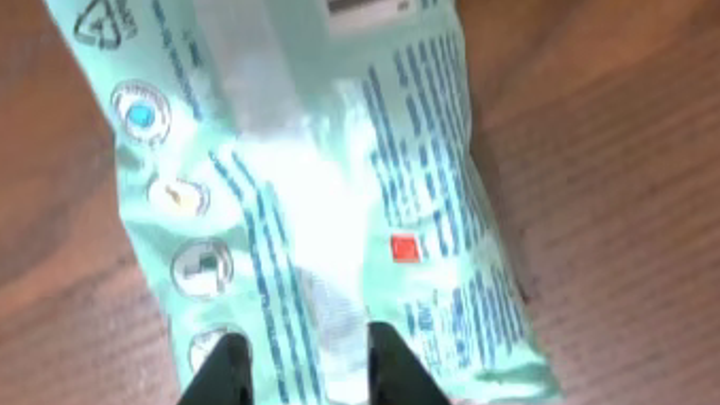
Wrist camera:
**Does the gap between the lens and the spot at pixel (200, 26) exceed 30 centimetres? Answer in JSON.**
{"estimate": false}

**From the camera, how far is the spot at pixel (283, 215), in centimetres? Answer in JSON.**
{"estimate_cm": 13.1}

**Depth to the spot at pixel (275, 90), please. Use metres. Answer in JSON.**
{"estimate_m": 0.120}

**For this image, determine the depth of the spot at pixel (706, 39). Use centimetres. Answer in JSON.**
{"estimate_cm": 14.9}

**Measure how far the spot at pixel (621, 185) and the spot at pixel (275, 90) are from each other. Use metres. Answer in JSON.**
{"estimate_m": 0.085}

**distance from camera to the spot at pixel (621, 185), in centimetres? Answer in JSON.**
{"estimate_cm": 16.0}

